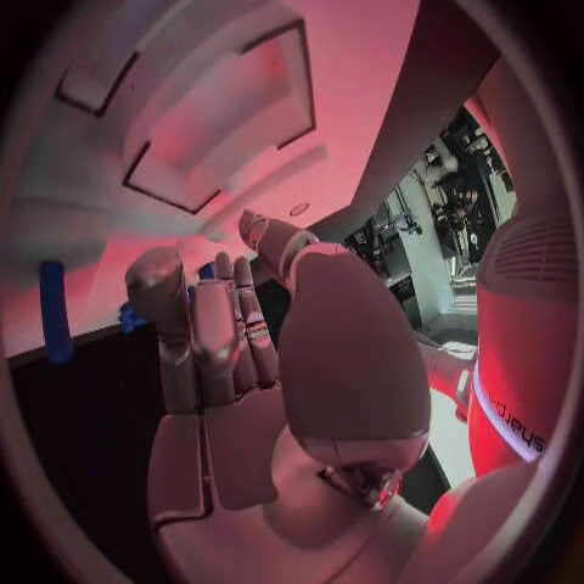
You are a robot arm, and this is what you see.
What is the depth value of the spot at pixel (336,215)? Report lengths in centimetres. Depth: 28.1 centimetres.
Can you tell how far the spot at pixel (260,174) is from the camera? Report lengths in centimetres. Close to 9.7 centimetres.
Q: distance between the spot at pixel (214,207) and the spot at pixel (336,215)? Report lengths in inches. About 9.2 inches, straight-line.
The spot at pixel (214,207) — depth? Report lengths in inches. About 4.1 inches from the camera.
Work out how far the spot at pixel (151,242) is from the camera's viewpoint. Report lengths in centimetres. Close to 9.3 centimetres.
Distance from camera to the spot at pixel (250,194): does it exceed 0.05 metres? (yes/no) Yes
